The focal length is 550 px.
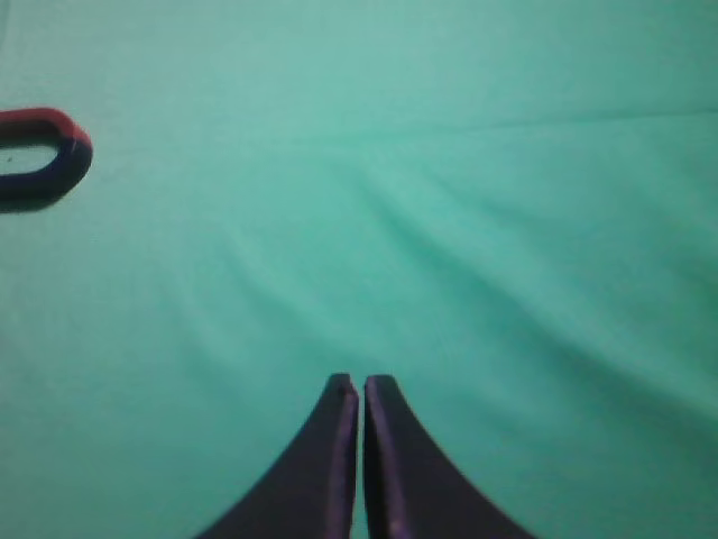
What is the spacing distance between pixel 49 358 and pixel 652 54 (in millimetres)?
444

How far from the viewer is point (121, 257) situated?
37.5 centimetres

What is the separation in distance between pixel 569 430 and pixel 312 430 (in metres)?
0.271

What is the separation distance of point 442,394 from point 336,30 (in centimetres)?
27.1

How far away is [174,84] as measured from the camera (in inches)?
16.30

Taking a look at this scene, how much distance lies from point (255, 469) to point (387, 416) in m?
0.257

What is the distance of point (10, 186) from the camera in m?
0.384

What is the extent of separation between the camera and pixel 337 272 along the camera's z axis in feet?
1.176

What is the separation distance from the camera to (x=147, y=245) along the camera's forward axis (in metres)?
0.376

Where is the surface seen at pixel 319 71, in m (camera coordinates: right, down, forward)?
(-0.031, -0.130, 0.404)

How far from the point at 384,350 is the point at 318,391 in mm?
47

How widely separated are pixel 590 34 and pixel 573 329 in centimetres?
20.8

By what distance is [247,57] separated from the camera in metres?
0.414

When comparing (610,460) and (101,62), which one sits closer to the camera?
(610,460)

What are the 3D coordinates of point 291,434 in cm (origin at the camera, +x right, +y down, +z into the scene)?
(-4.2, 11.0, 33.0)

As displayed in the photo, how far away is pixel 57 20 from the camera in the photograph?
444 mm

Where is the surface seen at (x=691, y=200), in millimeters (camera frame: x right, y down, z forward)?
(205, -30, 346)

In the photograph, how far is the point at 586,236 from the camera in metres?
0.347

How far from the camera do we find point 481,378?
0.329 metres
